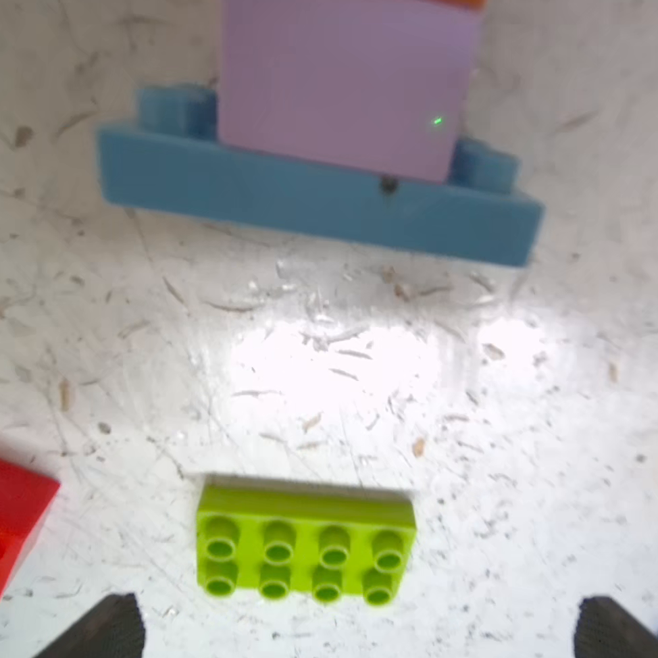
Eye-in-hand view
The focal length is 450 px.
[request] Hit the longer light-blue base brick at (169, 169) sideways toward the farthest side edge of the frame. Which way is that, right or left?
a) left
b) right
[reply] b
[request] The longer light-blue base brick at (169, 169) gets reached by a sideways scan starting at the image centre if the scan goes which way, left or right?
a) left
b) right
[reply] a
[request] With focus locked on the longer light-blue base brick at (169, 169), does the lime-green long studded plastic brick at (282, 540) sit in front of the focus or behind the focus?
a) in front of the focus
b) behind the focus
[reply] b
